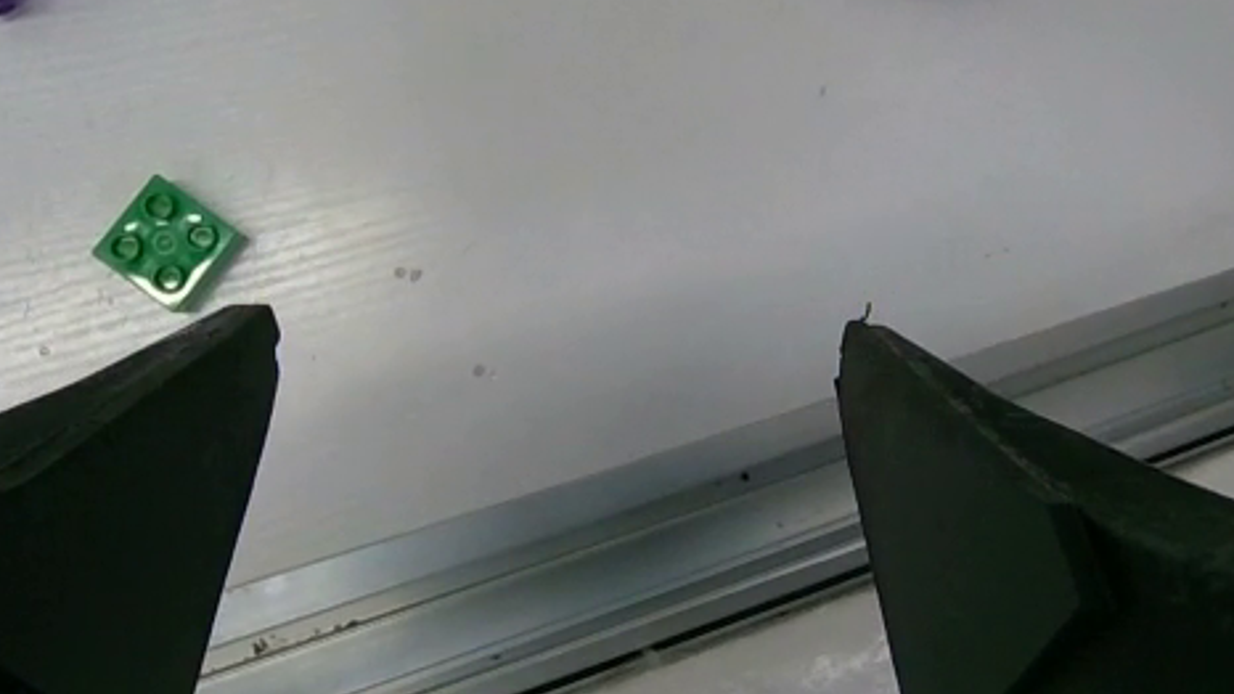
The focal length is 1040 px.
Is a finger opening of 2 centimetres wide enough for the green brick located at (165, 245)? no
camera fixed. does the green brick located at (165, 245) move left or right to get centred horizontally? right
